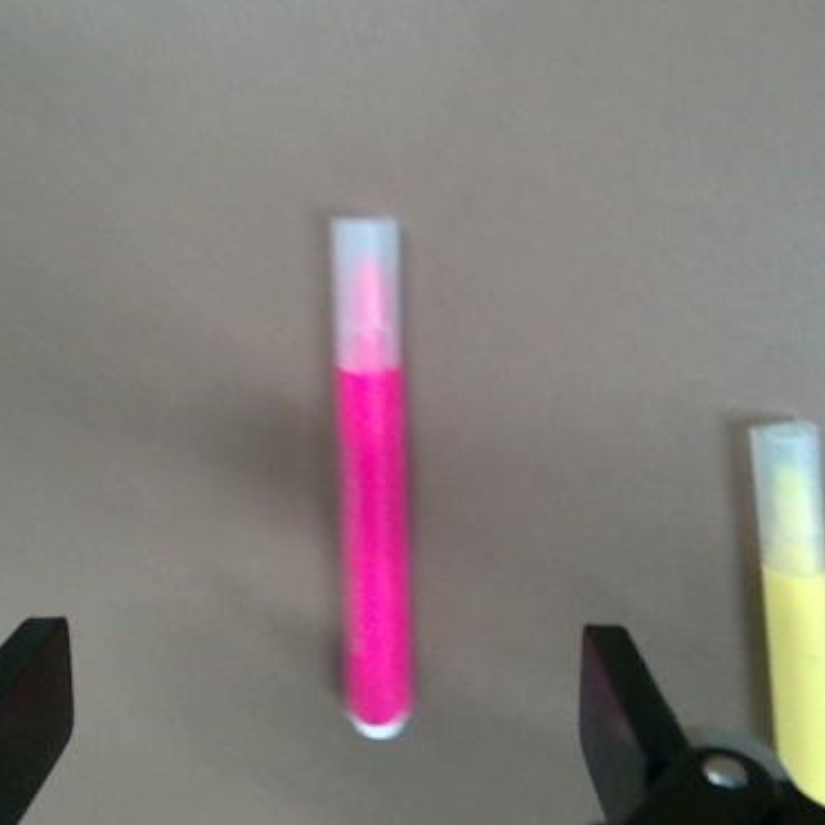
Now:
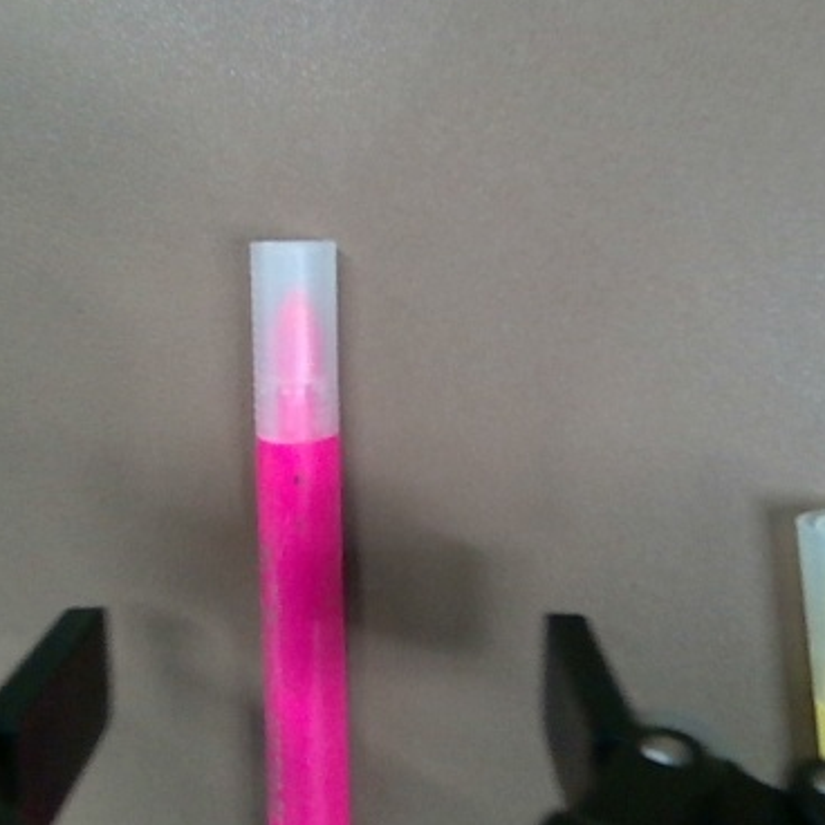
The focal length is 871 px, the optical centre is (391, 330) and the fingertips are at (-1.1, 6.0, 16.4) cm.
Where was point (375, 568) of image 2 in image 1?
[427, 468]
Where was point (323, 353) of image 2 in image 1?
[389, 305]
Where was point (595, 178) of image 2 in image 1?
[601, 164]
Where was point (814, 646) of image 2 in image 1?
[762, 526]
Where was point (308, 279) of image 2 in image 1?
[377, 250]
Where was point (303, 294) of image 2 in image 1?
[373, 261]
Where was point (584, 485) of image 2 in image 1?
[587, 405]
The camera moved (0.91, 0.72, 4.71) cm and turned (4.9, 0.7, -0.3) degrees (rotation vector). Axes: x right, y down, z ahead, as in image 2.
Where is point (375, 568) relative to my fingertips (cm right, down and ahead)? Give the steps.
Match in image 1: (427, 468)
Lens distortion: small
Without the rotation = (427, 468) rotated by (-4.9, -0.7, 0.3) degrees = (416, 546)
Shift in x = 416 − 375 = 41 px
Pixels from centre = 416 − 391 = 25 px
Depth = (focal length × move right − pixels from centre × move ahead) / shift = (871 × 0.91 − 25 × 4.71) / 41 = (792.61 − 117.75) / 41 = 674.86 / 41 = 16.5 cm
Right of the camera = (x − centre x) × depth / focal length = (375 − 391) × 16.5 / 871 = -0.3 cm
Down from the camera = (y − centre y) × depth / focal length = (568 − 330) × 16.5 / 871 = 4.5 cm
Offset = (right, down, depth) − fingertips = (-0.3, 4.5, 16.5) − (-1.1, 6.0, 16.4) = (0.8, -1.5, 0.1) cm
Between the fingers? maybe
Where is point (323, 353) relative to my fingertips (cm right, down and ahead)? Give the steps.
Match in image 1: (389, 305)
Lens distortion: small
Without the rotation = (389, 305) rotated by (-4.9, -0.7, 0.3) degrees = (378, 380)
Shift in x = 378 − 323 = 55 px
Pixels from centre = 378 − 391 = -13 px
Depth = (focal length × move right − pixels from centre × move ahead) / shift = (871 × 0.91 − (-13) × 4.71) / 55 = (792.61 − (-61.23)) / 55 = 853.84 / 55 = 15.5 cm
Right of the camera = (x − centre x) × depth / focal length = (323 − 391) × 15.5 / 871 = -1.2 cm
Down from the camera = (y − centre y) × depth / focal length = (353 − 330) × 15.5 / 871 = 0.4 cm
Offset = (right, down, depth) − fingertips = (-1.2, 0.4, 15.5) − (-1.1, 6.0, 16.4) = (-0.1, -5.6, -0.9) cm
Between the fingers? no
